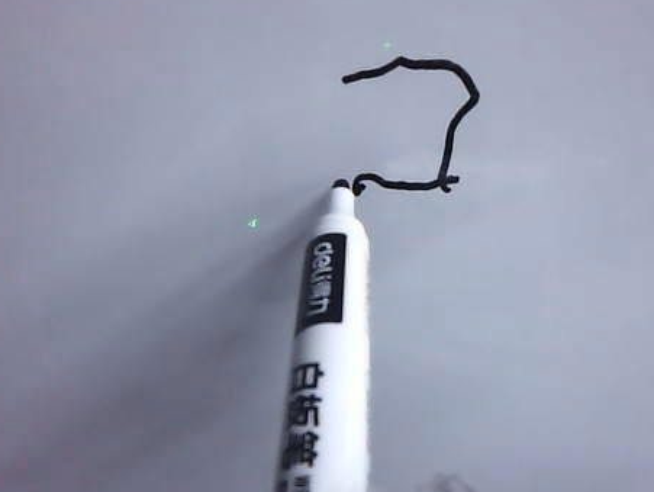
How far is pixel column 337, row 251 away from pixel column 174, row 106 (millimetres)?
~72 mm

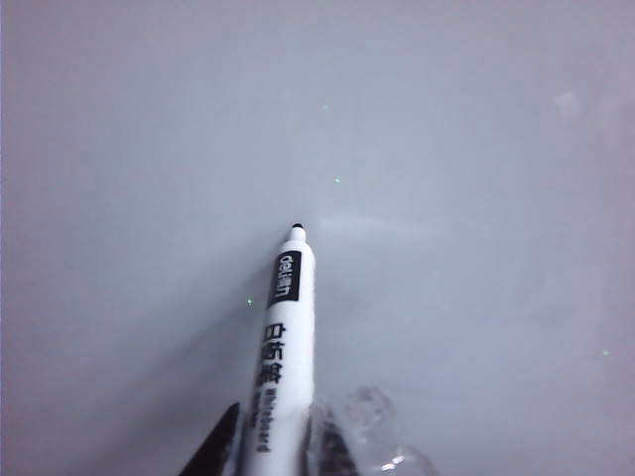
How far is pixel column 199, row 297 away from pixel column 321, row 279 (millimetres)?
~56 mm

